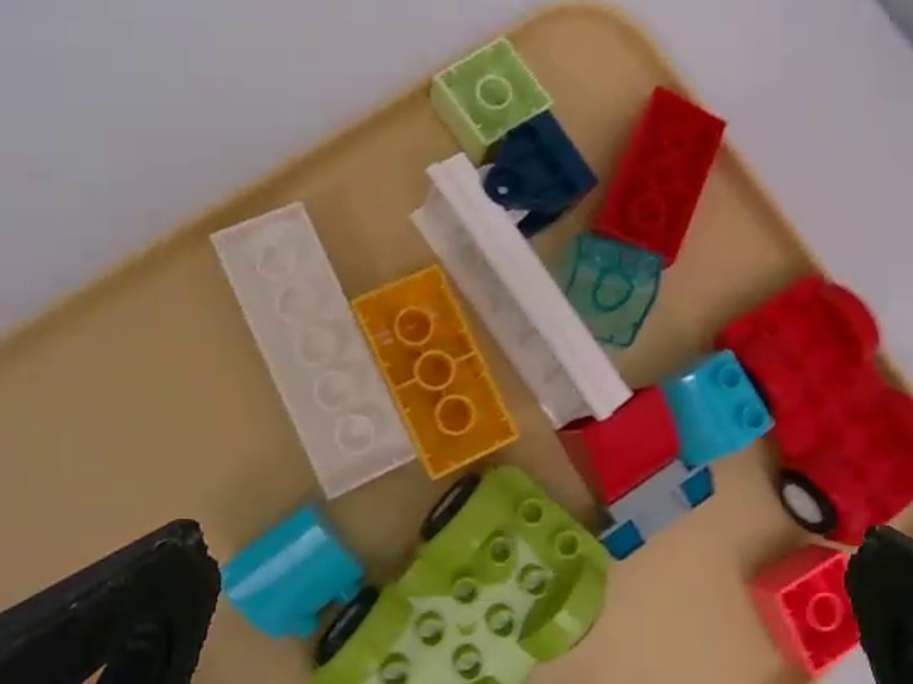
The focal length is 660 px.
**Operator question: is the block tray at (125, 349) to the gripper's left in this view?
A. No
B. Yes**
B.

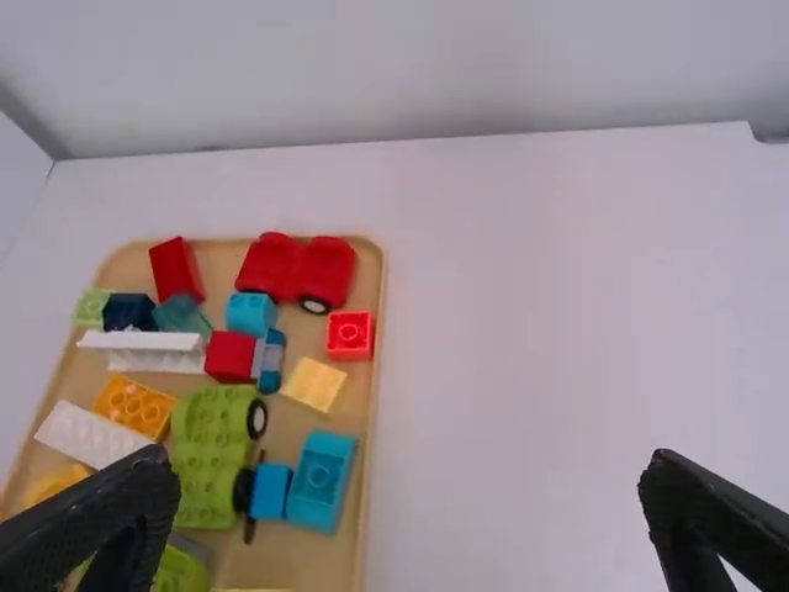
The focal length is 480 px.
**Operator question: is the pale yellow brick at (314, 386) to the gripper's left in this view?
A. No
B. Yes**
B.

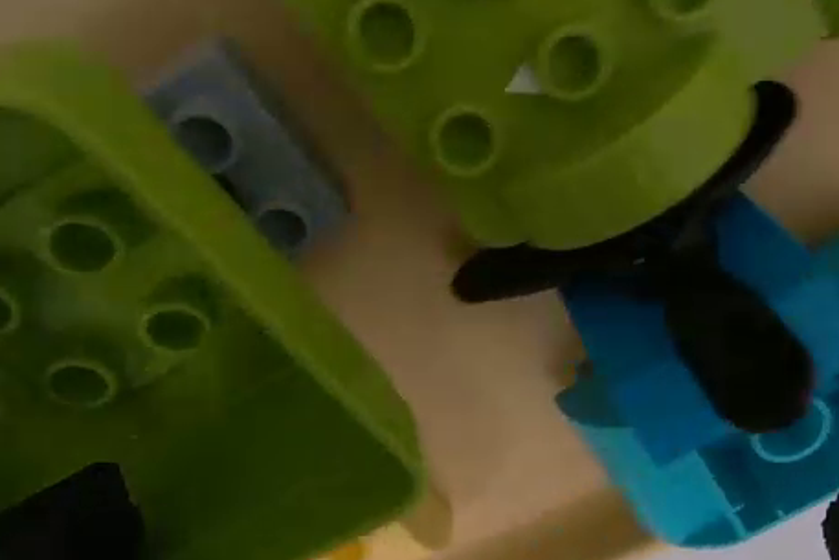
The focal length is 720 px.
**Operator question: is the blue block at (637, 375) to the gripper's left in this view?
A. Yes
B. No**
B.

